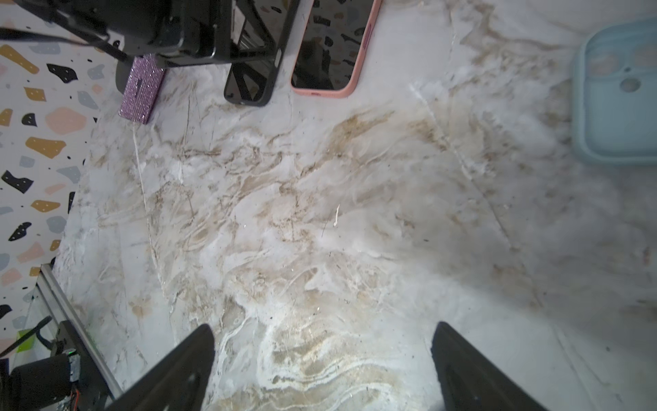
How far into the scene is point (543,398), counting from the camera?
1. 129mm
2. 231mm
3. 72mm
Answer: 1
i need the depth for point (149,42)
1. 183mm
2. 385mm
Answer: 1
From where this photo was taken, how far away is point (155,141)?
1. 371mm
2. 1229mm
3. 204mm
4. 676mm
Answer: 1
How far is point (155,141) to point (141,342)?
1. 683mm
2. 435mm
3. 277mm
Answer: 3
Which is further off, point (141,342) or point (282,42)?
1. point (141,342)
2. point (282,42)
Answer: 1
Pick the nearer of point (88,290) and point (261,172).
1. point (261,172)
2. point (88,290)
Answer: 1
